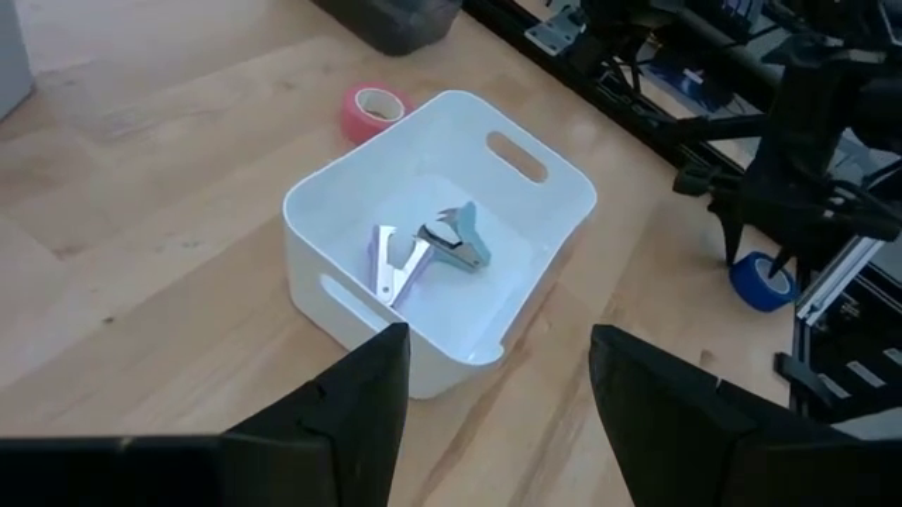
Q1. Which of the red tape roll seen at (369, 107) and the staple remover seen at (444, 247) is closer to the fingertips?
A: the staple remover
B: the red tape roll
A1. A

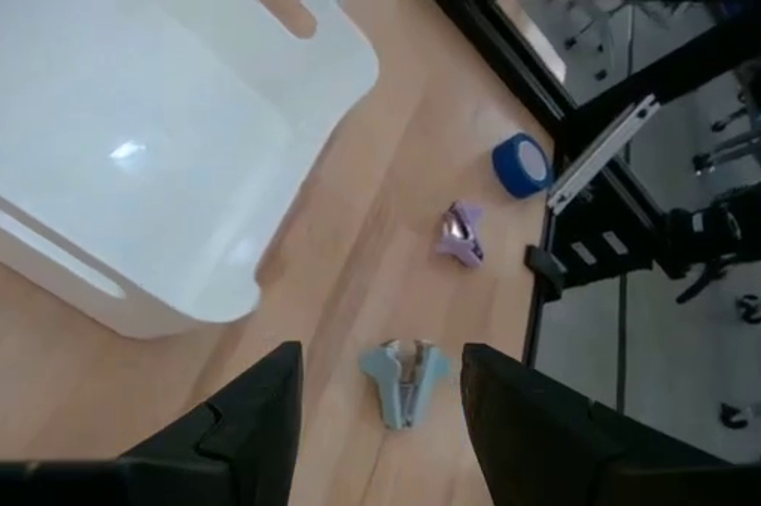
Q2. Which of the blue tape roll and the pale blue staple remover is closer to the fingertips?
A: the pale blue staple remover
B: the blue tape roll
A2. A

